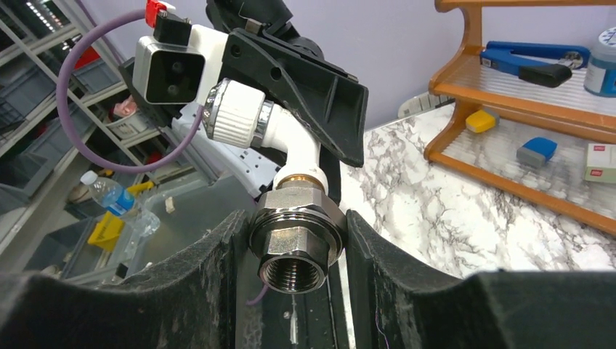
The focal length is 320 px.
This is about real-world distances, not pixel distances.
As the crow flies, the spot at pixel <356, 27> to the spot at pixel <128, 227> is seven hundred ninety-nine millimetres.
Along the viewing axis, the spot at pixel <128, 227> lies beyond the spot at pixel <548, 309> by eight hundred fifty-five millimetres.
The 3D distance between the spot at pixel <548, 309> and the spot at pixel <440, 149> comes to six hundred seventy-four millimetres.
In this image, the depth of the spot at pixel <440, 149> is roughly six hundred fifty-four millimetres.
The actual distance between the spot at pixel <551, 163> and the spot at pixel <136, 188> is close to two thousand five hundred thirty-nine millimetres.
